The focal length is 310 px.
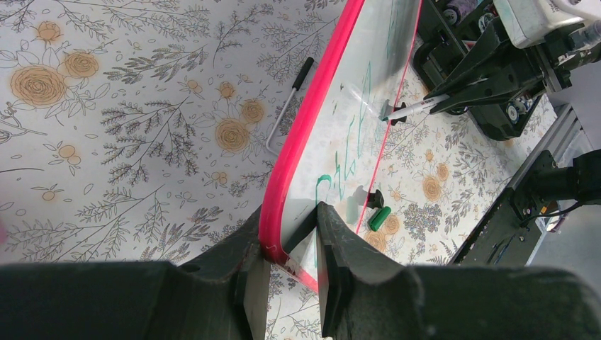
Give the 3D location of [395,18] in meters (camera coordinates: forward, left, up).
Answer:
(0.204, -0.063, 0.104)

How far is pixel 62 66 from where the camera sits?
28.7cm

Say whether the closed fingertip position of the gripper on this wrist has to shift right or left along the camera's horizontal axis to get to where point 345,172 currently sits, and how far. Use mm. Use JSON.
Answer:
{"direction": "right", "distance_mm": 28}

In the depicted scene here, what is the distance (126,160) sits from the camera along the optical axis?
0.980ft

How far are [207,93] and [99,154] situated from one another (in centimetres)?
12.7

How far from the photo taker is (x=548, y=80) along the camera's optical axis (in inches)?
9.14

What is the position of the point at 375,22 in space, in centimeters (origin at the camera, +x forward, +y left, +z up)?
(15.2, -3.7, 7.6)

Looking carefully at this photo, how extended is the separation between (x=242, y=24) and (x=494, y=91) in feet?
0.968

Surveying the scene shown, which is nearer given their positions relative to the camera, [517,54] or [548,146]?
[517,54]

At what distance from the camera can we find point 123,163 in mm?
297

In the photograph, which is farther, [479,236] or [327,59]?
[479,236]

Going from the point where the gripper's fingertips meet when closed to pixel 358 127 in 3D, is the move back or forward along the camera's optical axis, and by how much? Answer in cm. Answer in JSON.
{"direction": "forward", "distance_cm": 3.7}

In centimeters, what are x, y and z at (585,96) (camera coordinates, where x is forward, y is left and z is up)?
(74.3, -70.0, 18.9)

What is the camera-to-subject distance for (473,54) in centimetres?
27.7

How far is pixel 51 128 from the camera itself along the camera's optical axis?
27.5cm

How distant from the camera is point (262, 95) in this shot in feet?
1.240

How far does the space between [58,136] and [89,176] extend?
45 millimetres

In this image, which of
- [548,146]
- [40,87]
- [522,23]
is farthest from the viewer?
[548,146]

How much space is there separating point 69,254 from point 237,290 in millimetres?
285

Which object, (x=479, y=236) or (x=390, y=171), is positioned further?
(x=479, y=236)

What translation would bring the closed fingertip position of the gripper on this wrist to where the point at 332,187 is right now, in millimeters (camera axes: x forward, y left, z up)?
(10, -18, 11)

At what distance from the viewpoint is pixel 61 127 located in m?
0.279

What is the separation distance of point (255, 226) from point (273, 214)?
0.017m

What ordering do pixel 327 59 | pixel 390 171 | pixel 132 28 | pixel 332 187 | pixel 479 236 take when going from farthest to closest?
1. pixel 479 236
2. pixel 390 171
3. pixel 132 28
4. pixel 332 187
5. pixel 327 59

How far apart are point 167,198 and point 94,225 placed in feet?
0.218

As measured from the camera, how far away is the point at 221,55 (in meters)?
0.362

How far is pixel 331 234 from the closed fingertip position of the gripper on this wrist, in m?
0.048
